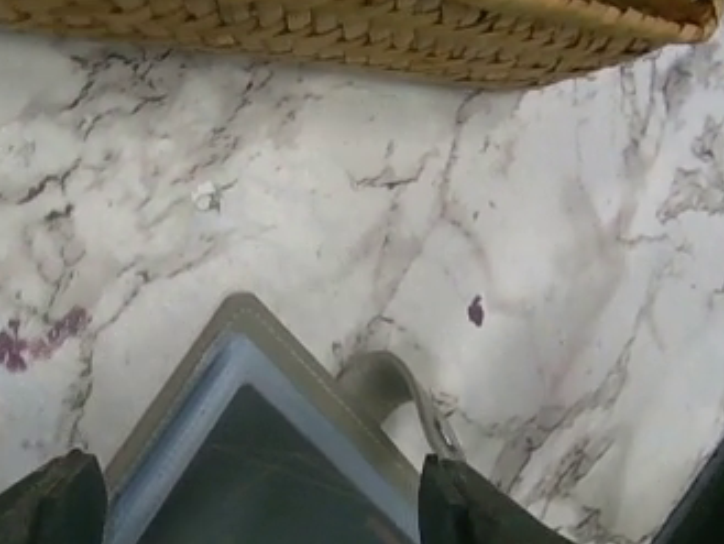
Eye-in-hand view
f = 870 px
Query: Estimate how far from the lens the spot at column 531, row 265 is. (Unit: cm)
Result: 29.9
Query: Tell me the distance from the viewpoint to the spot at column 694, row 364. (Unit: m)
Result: 0.380
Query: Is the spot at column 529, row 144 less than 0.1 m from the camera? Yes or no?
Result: no
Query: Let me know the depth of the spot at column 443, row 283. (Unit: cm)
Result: 26.7
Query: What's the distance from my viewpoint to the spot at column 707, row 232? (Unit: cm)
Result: 39.1
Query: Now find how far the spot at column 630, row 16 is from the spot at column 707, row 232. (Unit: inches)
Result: 7.7
